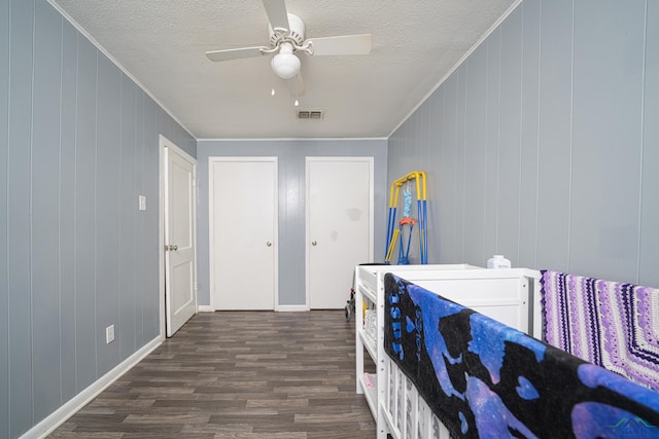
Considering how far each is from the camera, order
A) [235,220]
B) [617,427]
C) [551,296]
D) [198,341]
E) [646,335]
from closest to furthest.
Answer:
[617,427] → [646,335] → [551,296] → [198,341] → [235,220]

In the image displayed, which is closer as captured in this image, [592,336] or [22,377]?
[592,336]

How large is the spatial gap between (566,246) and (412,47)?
141 cm

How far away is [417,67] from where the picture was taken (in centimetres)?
191

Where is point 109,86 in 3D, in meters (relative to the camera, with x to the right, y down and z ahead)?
(-1.51, -0.91, 1.85)

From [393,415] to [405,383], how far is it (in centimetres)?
24

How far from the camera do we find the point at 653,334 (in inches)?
27.9

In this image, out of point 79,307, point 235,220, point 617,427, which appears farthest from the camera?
point 235,220

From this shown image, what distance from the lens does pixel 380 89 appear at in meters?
2.26

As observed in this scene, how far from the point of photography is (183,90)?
2.28m

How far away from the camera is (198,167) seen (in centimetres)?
345

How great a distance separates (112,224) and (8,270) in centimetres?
73

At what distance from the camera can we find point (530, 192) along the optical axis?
1236 mm

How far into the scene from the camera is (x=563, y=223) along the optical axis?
3.55 feet

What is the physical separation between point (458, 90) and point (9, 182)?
8.18ft

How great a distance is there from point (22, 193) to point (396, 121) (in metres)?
2.93

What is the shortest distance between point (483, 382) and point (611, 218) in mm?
775

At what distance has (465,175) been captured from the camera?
1.73 m

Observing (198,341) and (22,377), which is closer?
(22,377)

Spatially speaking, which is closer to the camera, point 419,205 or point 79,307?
point 79,307

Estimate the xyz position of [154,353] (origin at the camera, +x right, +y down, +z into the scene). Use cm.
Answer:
(-150, 115, 231)

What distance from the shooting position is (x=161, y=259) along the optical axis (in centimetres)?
253

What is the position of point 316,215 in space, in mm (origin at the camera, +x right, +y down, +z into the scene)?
(-167, -53, 3480)
